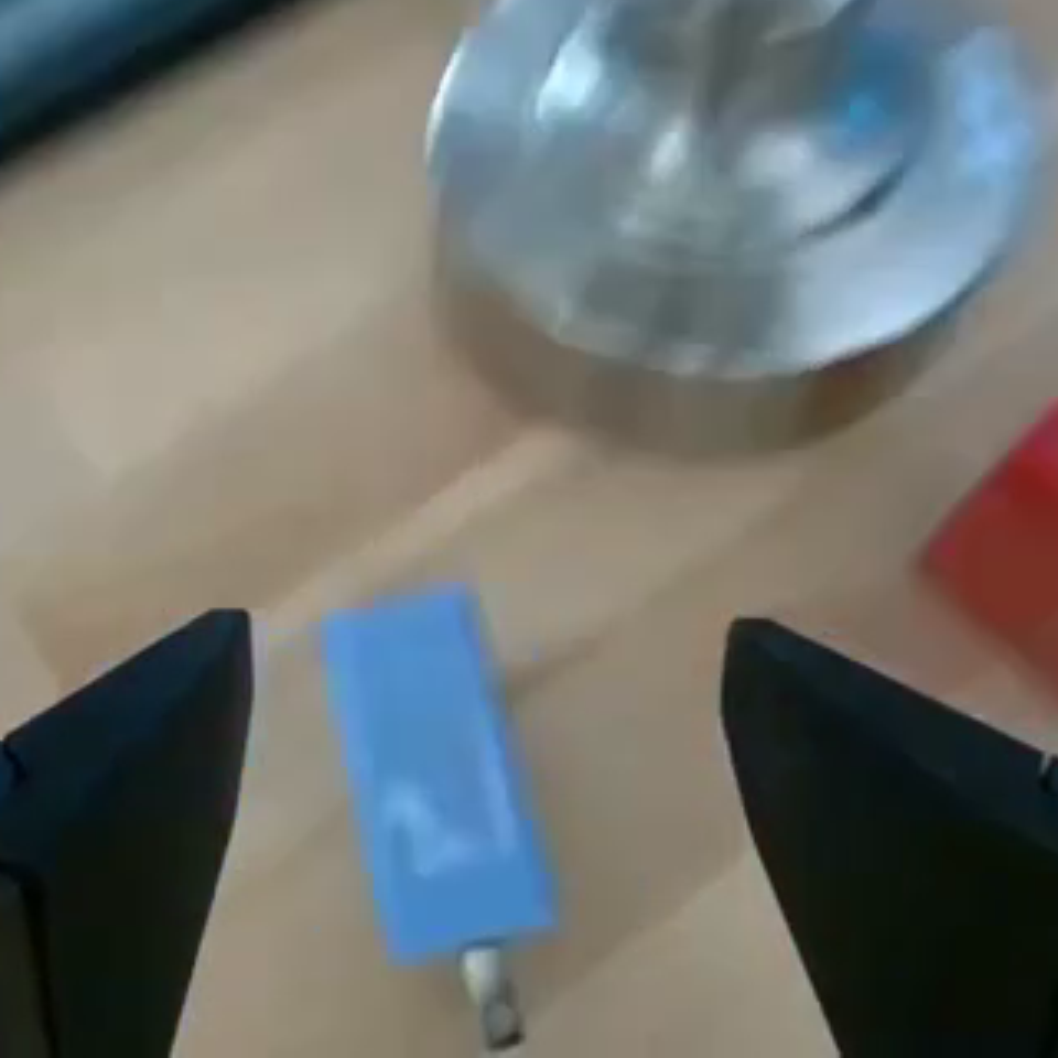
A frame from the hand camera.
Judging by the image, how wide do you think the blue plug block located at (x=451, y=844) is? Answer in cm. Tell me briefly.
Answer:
It's about 2.6 centimetres across.
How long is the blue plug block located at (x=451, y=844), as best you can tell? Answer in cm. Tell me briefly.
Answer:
5.3 centimetres or so.
